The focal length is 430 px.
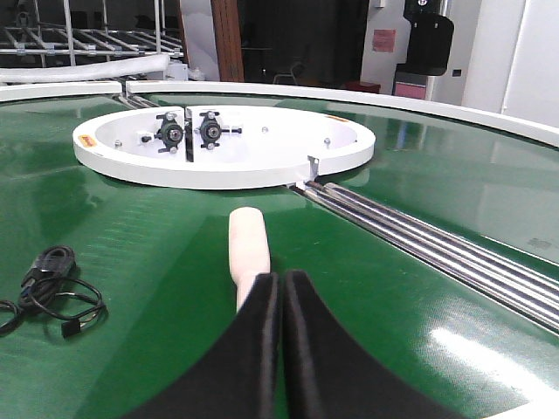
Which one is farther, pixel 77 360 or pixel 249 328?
pixel 77 360

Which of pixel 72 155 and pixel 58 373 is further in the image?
pixel 72 155

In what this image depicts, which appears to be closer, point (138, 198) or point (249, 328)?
point (249, 328)

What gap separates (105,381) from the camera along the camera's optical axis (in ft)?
1.062

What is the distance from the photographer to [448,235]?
58.9 cm

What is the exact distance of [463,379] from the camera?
0.343 m

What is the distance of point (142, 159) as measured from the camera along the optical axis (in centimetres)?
71.0

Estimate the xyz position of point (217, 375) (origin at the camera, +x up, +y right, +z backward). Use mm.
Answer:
(-29, -10, -70)

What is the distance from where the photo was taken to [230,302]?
42.2 cm

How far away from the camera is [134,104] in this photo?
138.0cm

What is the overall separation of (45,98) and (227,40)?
94.6 cm

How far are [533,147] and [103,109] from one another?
3.842ft

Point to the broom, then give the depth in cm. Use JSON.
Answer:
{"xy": [249, 249], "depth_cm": 40.7}

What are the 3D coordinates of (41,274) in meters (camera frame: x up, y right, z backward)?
(-0.075, -0.228, -0.416)

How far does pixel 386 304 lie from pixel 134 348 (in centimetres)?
23.9

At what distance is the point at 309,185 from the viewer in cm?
74.3

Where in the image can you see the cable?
(48, 289)

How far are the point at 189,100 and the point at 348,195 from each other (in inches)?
38.18

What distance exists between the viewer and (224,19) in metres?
2.038
